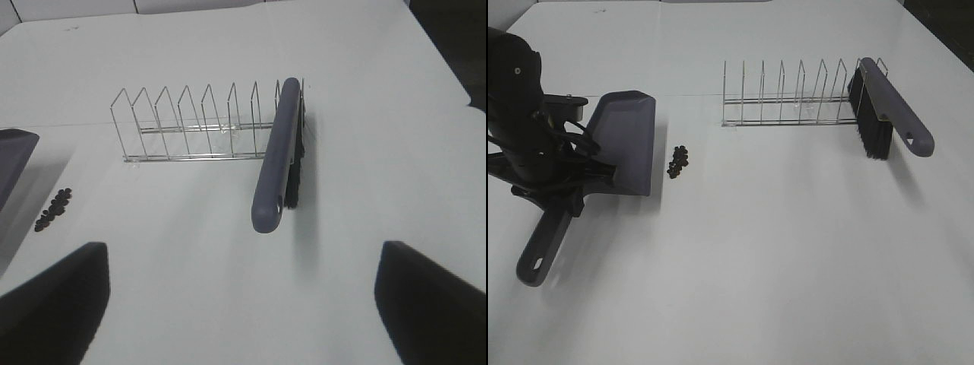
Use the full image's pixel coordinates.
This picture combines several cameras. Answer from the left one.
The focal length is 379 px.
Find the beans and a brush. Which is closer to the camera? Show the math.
Beans: at (53, 209), depth ≈ 56.5 cm
Brush: at (275, 152), depth ≈ 42.6 cm
Depths: 42.6 < 56.5
Closer to the camera: brush
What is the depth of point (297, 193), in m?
0.534
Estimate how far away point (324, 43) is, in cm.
88.1
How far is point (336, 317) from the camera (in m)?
0.402
